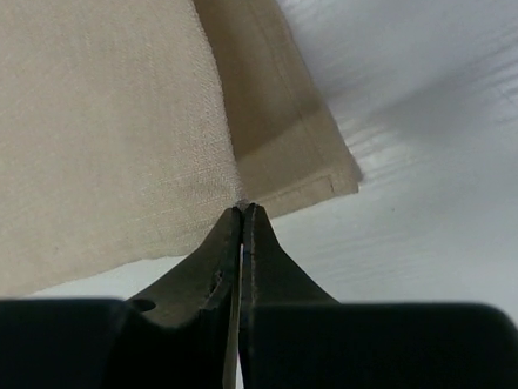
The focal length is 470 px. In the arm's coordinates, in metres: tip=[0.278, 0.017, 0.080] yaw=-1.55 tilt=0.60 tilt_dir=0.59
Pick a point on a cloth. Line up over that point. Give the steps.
Cloth: at (60, 148)
Spot straight below the gripper: (296, 154)
Error right in the image ≈ -0.129 m
Error up in the image ≈ -0.011 m
Image right, in the arm's axes = (cos(yaw), sin(yaw)) = (cos(-1.55), sin(-1.55)) = (0.021, -1.000)
Image up, in the arm's axes = (-sin(yaw), cos(yaw)) = (1.000, 0.021)
Move = error right * image right + error up * image up = -0.129 * (0.021, -1.000) + (-0.011) * (1.000, 0.021) = (-0.014, 0.129) m
New position = tip + move = (0.278, 0.017) + (-0.014, 0.129) = (0.264, 0.146) m
Length of the move = sqrt((-0.014)^2 + 0.129^2) = 0.130 m
Lined up before moving (within 0.02 m)? 0.130 >= 0.02, so no
